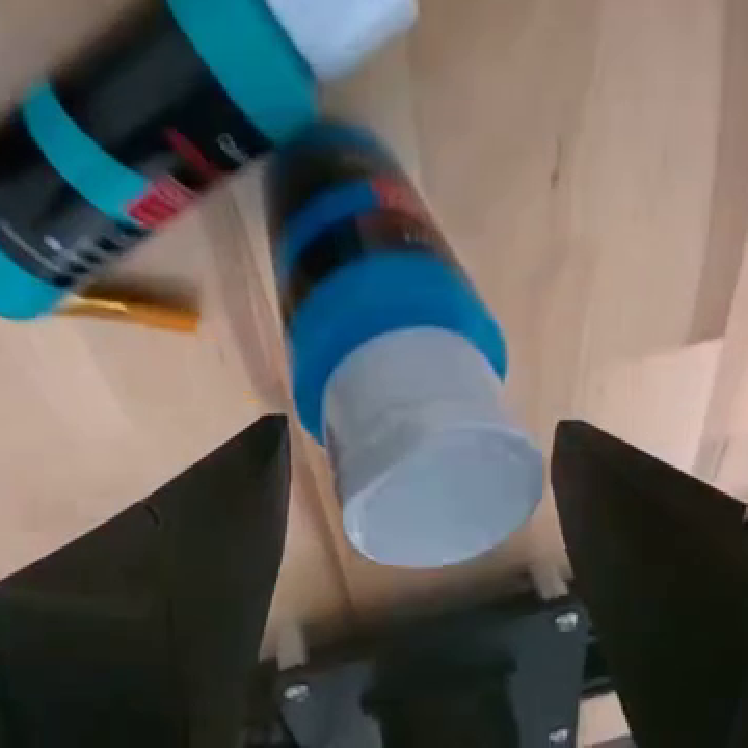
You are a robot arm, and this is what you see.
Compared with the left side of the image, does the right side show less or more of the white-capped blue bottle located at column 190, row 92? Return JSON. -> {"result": "less"}
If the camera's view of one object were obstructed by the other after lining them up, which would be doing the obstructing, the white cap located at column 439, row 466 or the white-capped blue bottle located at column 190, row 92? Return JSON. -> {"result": "the white cap"}
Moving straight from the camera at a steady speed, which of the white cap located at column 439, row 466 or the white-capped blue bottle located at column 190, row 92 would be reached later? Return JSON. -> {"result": "the white-capped blue bottle"}
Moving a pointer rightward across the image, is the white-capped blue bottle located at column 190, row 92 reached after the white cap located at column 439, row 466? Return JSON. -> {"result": "no"}
